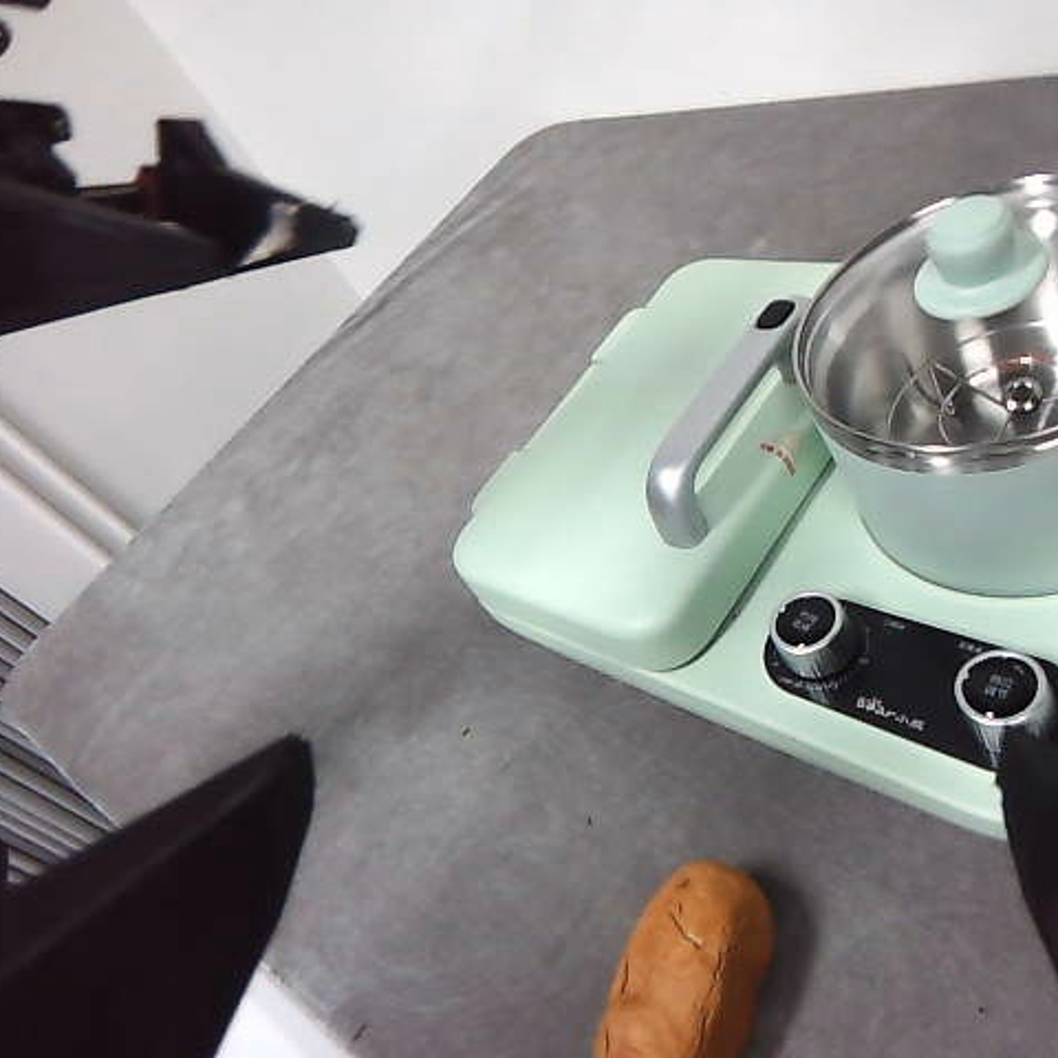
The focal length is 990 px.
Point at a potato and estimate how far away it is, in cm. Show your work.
Pixel: (684, 992)
Edge pixels: (626, 950), (757, 990)
Span in pixels = √((757 - 626)² + (990 - 950)²) = 137 px
Real span ≈ 5.3 cm
Distance from the camera = focal length × real span / span in pixels = 990 × 5.3 / 137 = 38.3 cm
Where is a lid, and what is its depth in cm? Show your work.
Pixel: (1030, 309)
Edge pixels: (965, 196), (1049, 447)
Span in pixels = √((1049 - 965)² + (447 - 196)²) = 265 px
Real span ≈ 9.7 cm
Distance from the camera = focal length × real span / span in pixels = 990 × 9.7 / 265 = 36.2 cm
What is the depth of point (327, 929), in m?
0.517
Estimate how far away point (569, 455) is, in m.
0.539
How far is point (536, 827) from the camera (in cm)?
50.1
